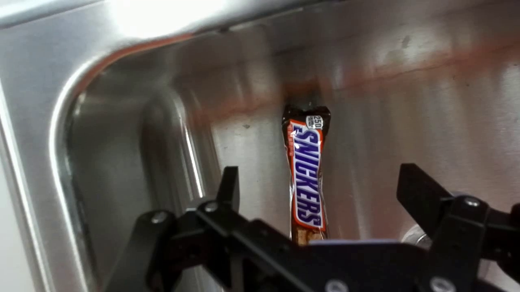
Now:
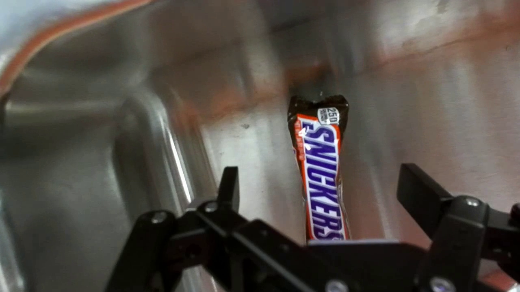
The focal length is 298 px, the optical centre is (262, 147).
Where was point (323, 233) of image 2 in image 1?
[305, 215]
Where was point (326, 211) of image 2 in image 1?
[309, 197]
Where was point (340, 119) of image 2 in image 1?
[323, 125]
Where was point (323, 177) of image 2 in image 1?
[307, 170]
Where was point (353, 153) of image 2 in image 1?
[332, 152]
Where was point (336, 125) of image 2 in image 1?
[320, 129]
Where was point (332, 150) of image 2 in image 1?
[316, 149]
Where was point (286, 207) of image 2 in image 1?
[276, 194]
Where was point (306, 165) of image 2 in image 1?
[295, 160]
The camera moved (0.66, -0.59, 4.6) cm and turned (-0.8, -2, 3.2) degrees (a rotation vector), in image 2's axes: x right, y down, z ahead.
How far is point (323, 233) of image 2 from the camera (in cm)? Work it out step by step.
In image 1: (305, 215)
Lens distortion: small
Without the rotation = (305, 215) rotated by (0.8, 2, -3.2) degrees = (319, 208)
Shift in y = 208 - 233 = -25 px
Pixels from centre = 208 - 147 = 61 px
Depth = (focal length * move down - pixels from centre * move ahead) / shift = (298 * (-0.59) - 61 * 4.6) / (-25) = (-175.82 - 280.6) / (-25) = -456.42 / (-25) = 18.3 cm
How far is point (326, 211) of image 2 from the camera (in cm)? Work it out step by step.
In image 1: (309, 197)
Lens distortion: small
Without the rotation = (309, 197) rotated by (0.8, 2, -3.2) degrees = (322, 190)
Shift in y = 190 - 211 = -21 px
Pixels from centre = 190 - 147 = 43 px
Depth = (focal length * move down - pixels from centre * move ahead) / shift = (298 * (-0.59) - 43 * 4.6) / (-21) = (-175.82 - 197.8) / (-21) = -373.62 / (-21) = 17.8 cm
